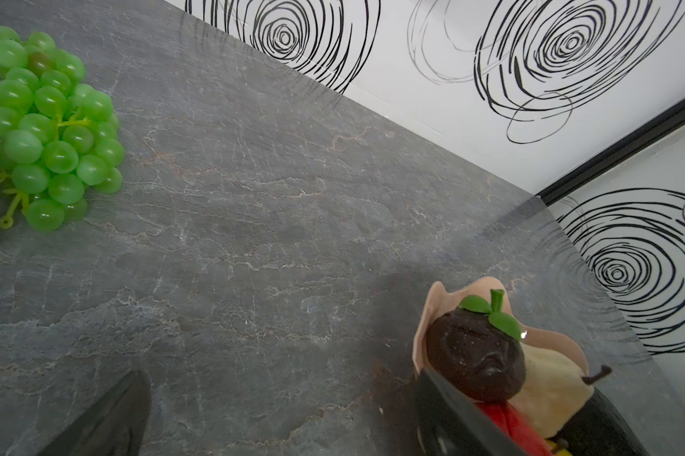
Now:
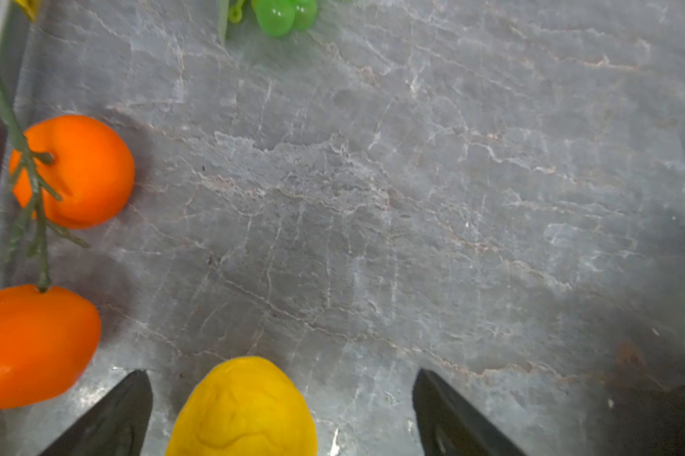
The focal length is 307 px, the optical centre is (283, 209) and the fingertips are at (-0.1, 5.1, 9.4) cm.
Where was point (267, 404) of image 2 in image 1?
out of view
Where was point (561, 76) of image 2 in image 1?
[280, 207]
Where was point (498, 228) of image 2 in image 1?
[269, 316]
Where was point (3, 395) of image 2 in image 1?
out of view
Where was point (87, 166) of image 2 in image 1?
out of view
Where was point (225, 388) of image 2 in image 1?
out of view
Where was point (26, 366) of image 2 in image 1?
out of view
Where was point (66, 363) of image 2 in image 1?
out of view
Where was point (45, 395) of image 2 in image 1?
out of view
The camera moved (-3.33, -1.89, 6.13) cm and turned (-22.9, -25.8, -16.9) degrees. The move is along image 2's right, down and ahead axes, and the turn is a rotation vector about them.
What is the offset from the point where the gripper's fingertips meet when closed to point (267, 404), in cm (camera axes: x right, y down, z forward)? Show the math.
In image 1: out of view, so can't triangulate
Estimated depth ≈ 10.4 cm
Right of the camera ≈ -0.6 cm
Down from the camera ≈ 6.2 cm
Offset = (right, down, depth) - fingertips = (-0.6, 6.2, 10.4) - (-0.1, 5.1, 9.4) = (-0.5, 1.1, 1.0) cm
Would the fingertips close on that exact spot? maybe
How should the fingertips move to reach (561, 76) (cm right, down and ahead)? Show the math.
In image 1: (280, 207)
Lens distortion: small
Without the rotation = (280, 207) rotated by (22.9, 25.8, 16.9) degrees = (457, 92)
Parallax in x = 457 - 561 = -104 px
Pixels from centre = 457 - 283 = 174 px
Depth = (focal length * move right - pixels from centre * move ahead) / parallax = (307 * (-3.33) - 174 * 6.13) / (-104) = (-1022.31 - 1066.62) / (-104) = -2088.93 / (-104) = 20.1 cm
Right of the camera ≈ 18.2 cm
Down from the camera ≈ -8.2 cm
Offset = (right, down, depth) - fingertips = (18.2, -8.2, 20.1) - (-0.1, 5.1, 9.4) = (18.3, -13.3, 10.7) cm
Would the fingertips close on that exact spot? no
